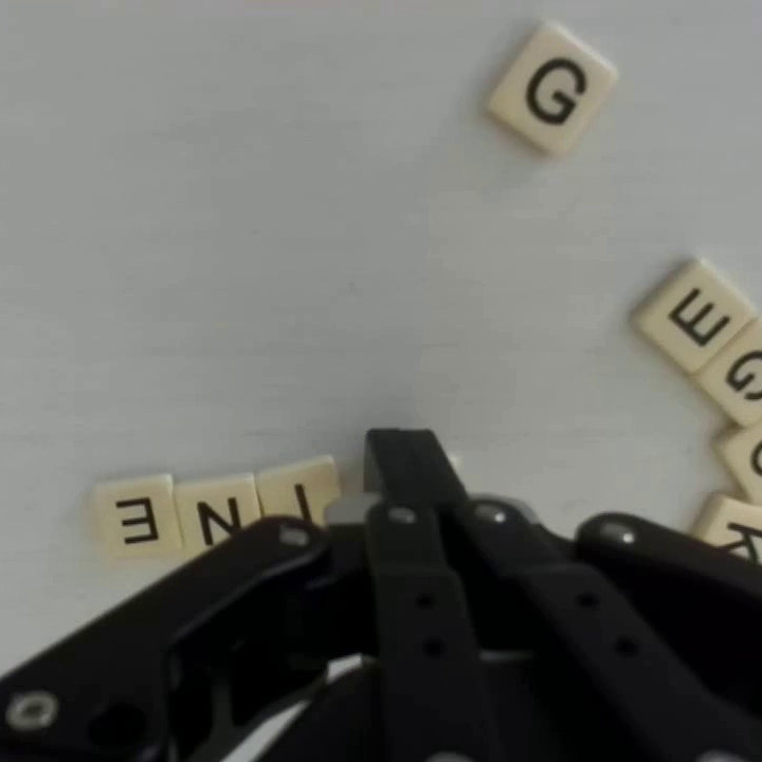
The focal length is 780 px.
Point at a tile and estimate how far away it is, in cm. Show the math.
Position in the image: (550, 93)
Edges: (514, 61), (593, 117)
Size in pixels = sqrt((593 - 514)^2 + (117 - 61)^2) = 97 px
True size: about 1.9 cm
Distance from the camera = focal length * true size / size in pixels = 780 * 1.9 / 97 = 15.3 cm
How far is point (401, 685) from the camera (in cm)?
8.1
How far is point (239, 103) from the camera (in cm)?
15.2
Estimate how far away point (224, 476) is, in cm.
17.8
